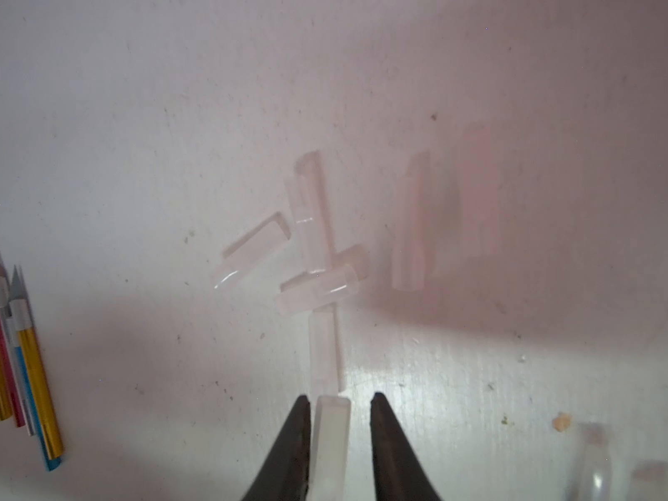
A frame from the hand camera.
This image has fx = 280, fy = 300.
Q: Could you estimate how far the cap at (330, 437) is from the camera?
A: The depth is 14.4 cm.
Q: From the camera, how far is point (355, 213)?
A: Around 12.4 cm.
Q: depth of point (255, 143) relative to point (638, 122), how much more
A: About 4.7 cm further away.
